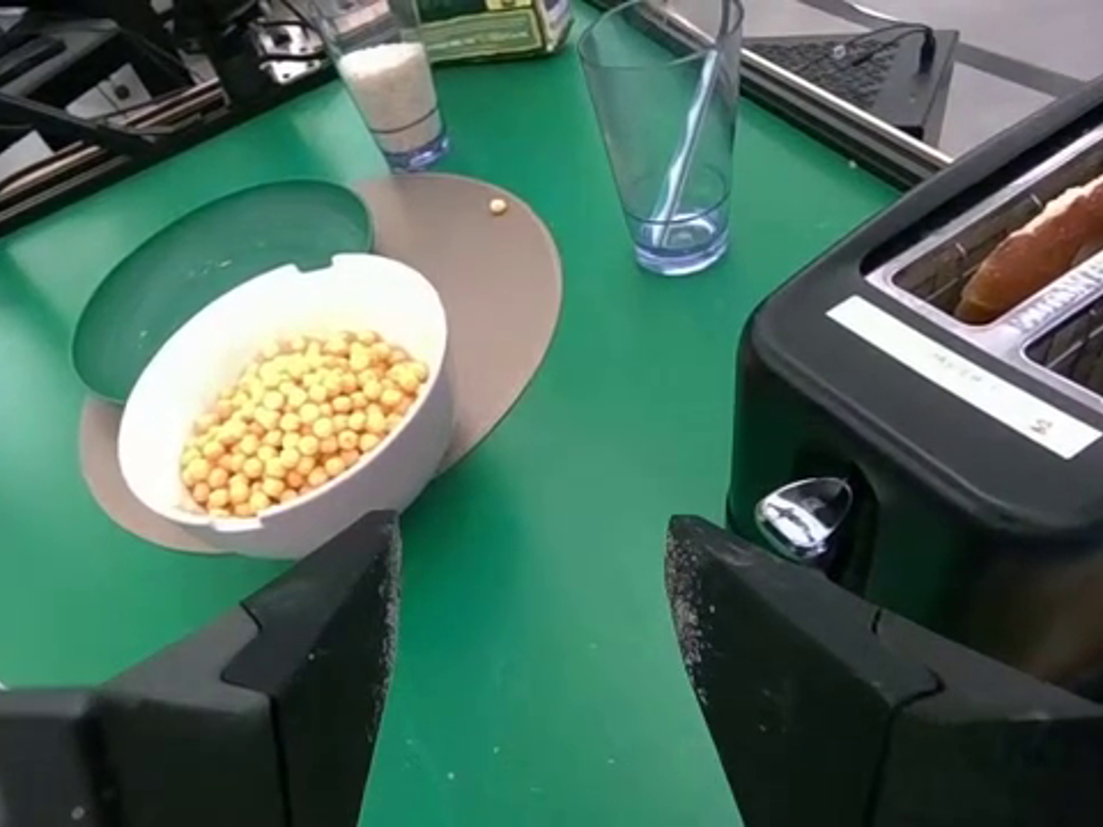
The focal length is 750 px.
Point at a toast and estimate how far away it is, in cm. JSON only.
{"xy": [1078, 210], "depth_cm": 22.7}
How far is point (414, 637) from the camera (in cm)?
37.6
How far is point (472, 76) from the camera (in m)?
0.756
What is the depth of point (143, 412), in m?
0.409
